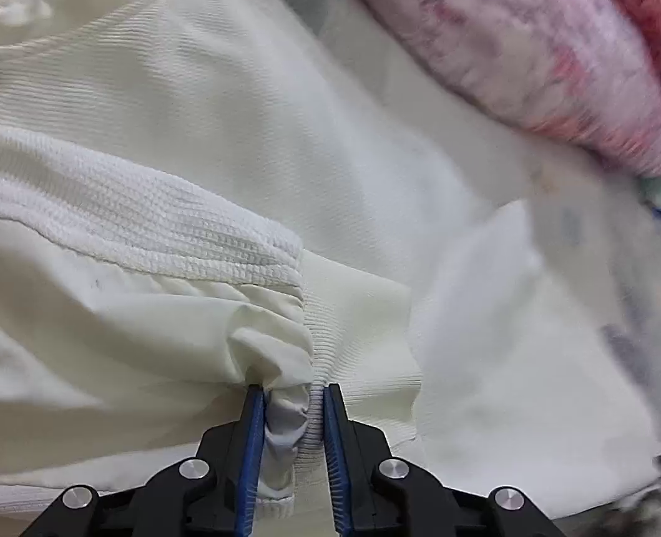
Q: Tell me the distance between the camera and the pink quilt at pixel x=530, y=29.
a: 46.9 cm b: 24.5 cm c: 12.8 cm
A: b
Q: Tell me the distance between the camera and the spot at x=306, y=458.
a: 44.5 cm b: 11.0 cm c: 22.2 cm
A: b
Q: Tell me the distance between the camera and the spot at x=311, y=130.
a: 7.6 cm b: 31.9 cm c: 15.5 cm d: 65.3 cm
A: c
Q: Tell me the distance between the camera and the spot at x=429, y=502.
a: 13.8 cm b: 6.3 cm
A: b
